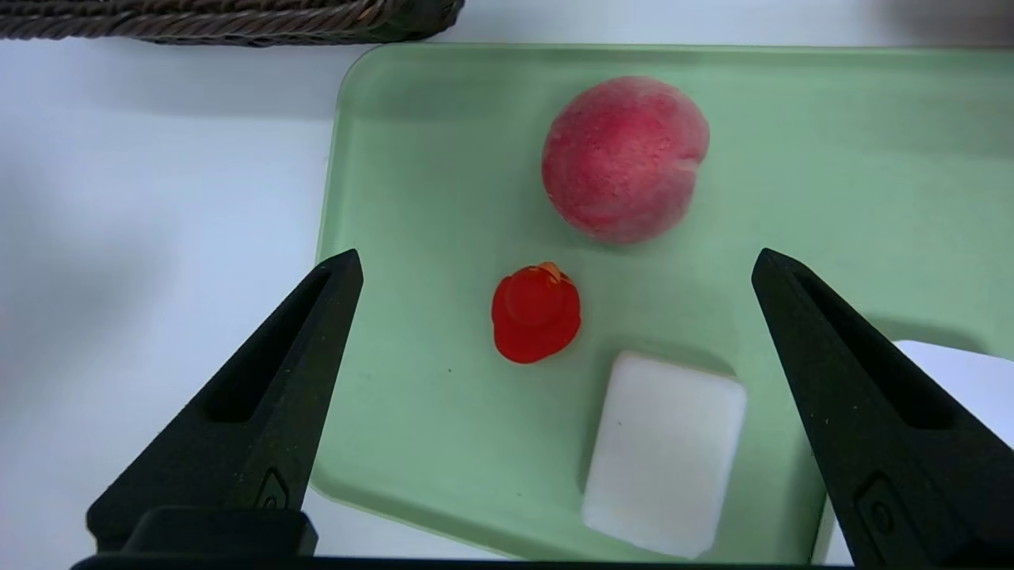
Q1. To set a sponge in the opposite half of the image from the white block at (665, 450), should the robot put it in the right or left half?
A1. left

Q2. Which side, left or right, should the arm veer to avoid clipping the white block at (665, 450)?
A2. left

